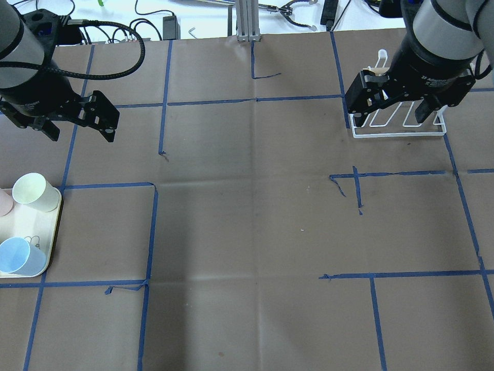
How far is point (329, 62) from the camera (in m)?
1.03
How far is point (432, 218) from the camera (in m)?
0.82
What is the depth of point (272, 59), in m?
1.04
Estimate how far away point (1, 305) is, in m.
0.79
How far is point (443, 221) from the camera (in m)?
0.82
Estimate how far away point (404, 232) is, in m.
0.81
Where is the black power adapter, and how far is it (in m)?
(172, 29), 1.194 m
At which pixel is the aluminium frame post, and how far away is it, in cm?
(247, 11), 97.5 cm
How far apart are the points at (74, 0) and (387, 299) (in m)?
1.40
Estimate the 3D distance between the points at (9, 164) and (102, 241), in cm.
35.7
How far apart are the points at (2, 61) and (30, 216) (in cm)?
61.1
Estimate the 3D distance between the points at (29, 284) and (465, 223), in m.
0.99
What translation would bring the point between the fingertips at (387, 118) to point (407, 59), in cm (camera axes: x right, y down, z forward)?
-3.5, -3.8, -14.5
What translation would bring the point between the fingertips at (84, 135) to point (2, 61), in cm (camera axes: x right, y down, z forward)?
1.1, -4.8, -20.7
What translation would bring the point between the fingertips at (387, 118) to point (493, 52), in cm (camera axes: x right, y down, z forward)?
-3.2, 0.3, -27.7
